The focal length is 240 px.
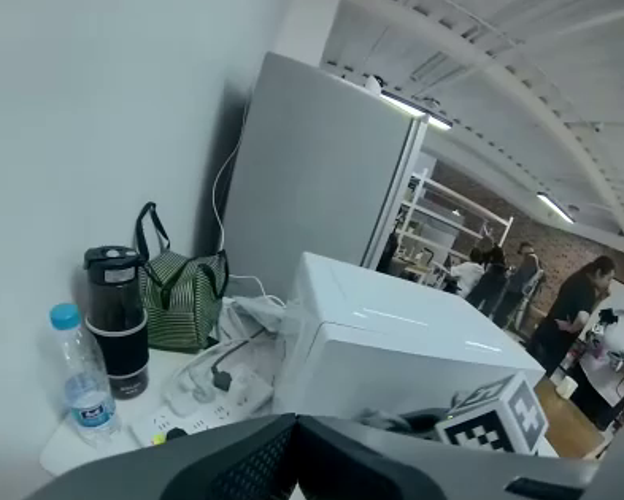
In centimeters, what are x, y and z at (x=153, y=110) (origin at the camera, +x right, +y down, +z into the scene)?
(-29.3, -27.6, 38.0)

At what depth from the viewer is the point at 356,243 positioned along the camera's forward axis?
0.852 meters

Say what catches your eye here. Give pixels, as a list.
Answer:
- microwave [404,340]

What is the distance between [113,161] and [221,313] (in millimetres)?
392

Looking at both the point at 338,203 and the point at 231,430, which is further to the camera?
the point at 338,203

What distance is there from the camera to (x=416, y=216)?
349.3 centimetres

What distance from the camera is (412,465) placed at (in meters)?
0.048

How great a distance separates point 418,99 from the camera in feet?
9.517

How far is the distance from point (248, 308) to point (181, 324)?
0.181 metres

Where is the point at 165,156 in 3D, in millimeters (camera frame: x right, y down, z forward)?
(-318, -217, 473)

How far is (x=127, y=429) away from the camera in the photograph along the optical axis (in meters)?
0.236

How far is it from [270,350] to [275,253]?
37.7cm

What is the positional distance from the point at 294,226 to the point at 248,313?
334 mm

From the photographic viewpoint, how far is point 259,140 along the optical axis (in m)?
0.679

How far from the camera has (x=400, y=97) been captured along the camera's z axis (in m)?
2.941

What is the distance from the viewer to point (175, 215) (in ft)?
1.924

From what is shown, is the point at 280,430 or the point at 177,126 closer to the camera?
the point at 280,430

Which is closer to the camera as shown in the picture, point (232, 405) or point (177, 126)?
point (232, 405)
